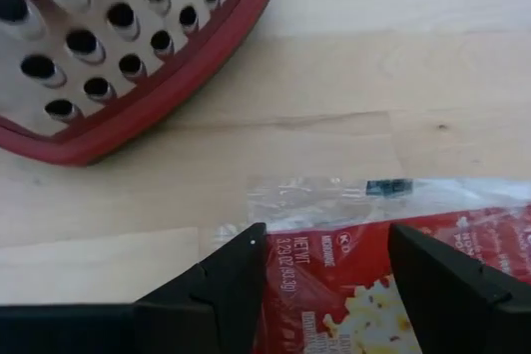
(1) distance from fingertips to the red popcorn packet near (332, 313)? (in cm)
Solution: 2.6
